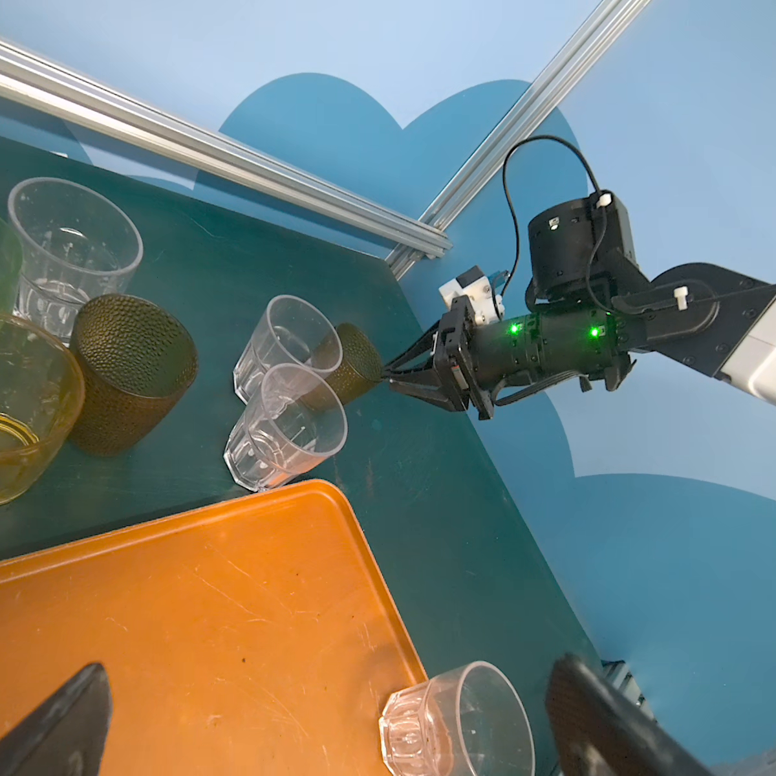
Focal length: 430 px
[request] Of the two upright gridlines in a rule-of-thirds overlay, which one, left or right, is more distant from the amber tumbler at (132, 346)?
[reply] right
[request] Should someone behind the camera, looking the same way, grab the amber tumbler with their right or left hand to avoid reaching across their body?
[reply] left
